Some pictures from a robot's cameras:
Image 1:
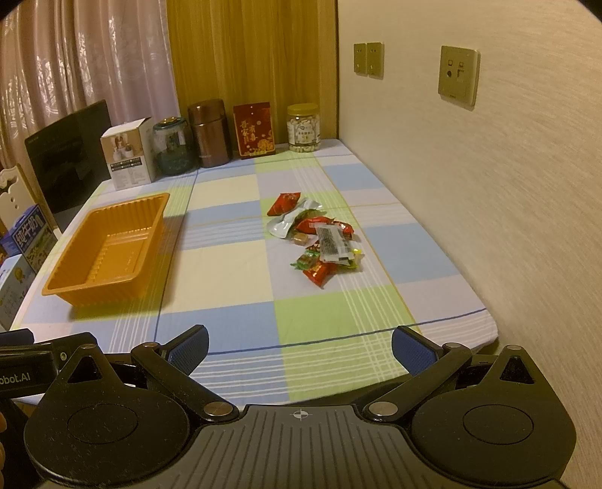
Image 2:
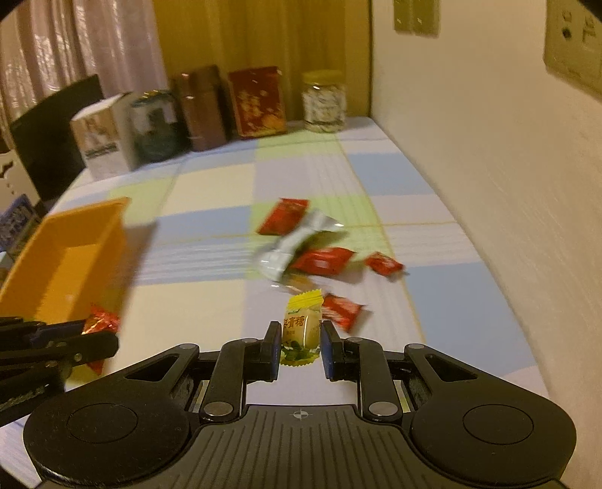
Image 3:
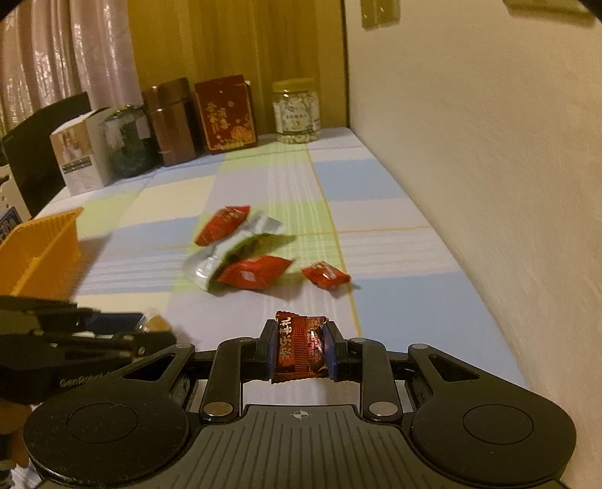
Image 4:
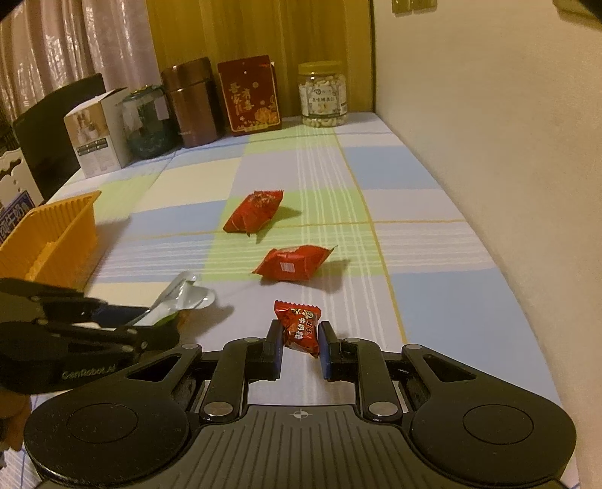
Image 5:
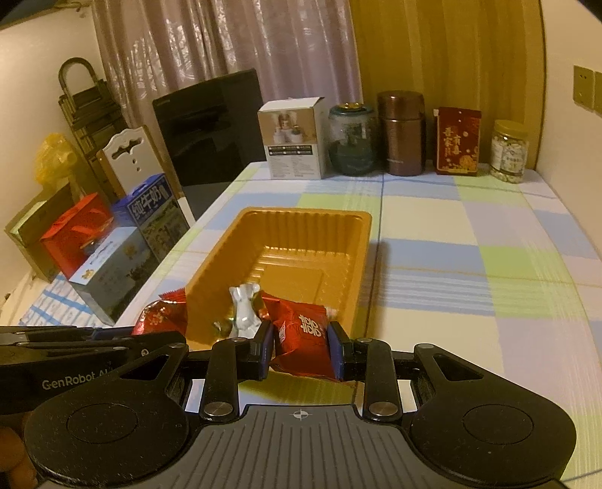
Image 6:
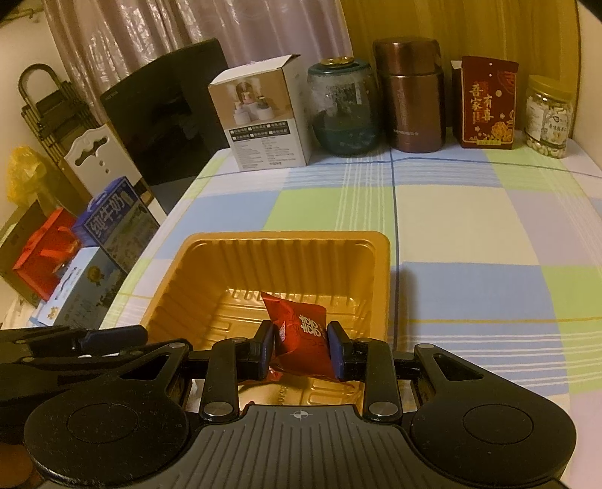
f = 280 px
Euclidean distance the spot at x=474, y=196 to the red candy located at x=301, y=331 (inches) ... 13.3
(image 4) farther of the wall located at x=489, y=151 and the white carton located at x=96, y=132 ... white carton
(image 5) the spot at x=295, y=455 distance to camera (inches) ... 1.7
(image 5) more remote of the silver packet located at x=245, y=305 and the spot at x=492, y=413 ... silver packet located at x=245, y=305
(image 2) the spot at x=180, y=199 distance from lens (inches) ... 18.3
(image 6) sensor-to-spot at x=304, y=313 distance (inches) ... 5.7
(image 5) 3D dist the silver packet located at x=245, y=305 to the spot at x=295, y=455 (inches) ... 12.8
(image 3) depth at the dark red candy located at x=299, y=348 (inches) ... 5.2
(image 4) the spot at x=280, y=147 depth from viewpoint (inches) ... 19.3
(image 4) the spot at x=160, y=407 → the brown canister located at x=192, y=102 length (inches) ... 24.0
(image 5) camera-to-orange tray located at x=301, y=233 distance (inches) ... 18.1
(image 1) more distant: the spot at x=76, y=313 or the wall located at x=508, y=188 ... spot at x=76, y=313
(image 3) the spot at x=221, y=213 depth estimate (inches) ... 12.5
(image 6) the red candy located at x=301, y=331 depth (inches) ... 5.2
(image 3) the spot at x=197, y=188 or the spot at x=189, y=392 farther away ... spot at x=197, y=188
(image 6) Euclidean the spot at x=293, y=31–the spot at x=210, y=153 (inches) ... 33.6
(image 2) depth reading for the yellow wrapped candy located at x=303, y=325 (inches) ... 5.6
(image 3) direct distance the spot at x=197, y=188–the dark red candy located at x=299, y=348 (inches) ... 16.2
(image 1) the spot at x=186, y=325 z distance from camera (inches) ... 14.3
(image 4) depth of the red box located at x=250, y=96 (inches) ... 19.8
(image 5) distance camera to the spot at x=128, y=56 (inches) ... 52.9
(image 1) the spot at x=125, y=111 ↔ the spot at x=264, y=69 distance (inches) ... 46.9
